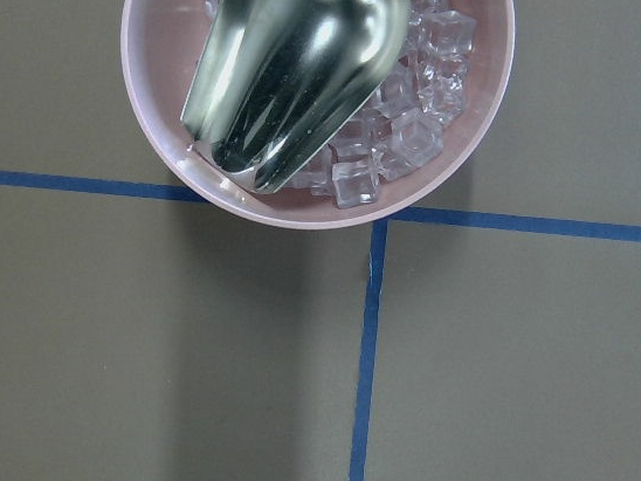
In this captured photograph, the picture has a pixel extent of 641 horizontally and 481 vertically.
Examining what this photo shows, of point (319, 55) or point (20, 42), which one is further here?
point (20, 42)

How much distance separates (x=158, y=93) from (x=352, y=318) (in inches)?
7.34

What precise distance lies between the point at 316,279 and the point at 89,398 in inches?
6.99

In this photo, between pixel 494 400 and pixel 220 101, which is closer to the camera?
pixel 220 101

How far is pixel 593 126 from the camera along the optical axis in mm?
355

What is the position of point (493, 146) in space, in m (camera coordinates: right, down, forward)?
(0.114, -0.062, 0.359)

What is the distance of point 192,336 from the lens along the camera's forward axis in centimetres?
37.0

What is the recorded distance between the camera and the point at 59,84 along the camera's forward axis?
38.0 cm

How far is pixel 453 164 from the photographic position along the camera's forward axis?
10.47 inches

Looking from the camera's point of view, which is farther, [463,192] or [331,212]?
[463,192]

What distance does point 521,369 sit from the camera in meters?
0.356

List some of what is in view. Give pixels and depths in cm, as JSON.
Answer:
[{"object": "pink bowl", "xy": [162, 103], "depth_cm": 30.0}, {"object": "metal scoop", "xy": [295, 55], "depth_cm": 28.7}]

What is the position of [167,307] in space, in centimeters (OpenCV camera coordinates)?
(-10.5, 4.6, 37.2)

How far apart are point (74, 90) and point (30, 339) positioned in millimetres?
178

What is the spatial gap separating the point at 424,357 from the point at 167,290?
0.587 ft

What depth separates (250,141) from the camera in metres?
0.302

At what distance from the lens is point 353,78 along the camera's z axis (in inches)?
11.09

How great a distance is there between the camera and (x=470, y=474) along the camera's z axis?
0.357 metres
